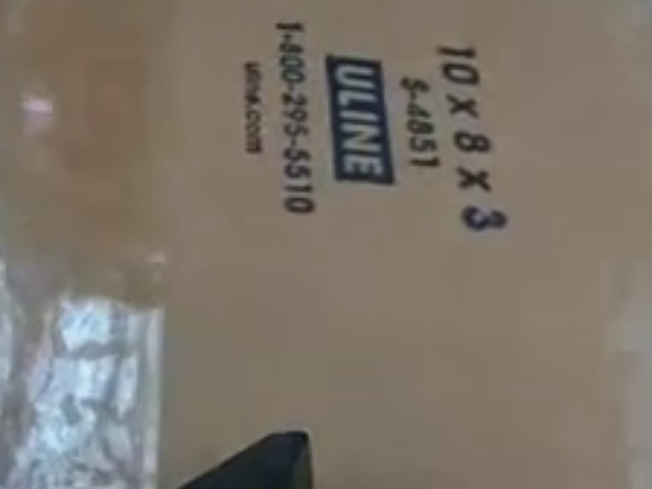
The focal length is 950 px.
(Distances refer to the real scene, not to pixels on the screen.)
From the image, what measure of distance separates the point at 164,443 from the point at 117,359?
13 millimetres

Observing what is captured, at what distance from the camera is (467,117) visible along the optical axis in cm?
15.6

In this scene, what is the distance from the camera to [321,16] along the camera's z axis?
0.521 ft

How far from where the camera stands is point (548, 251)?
14.6 cm

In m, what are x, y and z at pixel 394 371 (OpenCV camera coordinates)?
(0.010, 0.018, 0.130)

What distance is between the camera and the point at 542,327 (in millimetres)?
138

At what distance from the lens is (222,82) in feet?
0.487

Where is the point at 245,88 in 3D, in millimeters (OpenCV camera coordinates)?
(-12, -23, 149)

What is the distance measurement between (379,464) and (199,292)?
34 millimetres

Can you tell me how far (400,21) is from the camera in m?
0.162

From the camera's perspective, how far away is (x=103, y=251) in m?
0.131

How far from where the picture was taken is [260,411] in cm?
12.3

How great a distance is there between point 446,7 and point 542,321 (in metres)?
0.060

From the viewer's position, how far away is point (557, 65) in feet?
0.541

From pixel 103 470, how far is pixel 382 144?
6.5 centimetres

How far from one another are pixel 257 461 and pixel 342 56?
0.079m

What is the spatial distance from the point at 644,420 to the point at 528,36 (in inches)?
2.85

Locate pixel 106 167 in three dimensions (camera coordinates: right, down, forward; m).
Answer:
(-0.030, -0.010, 0.138)
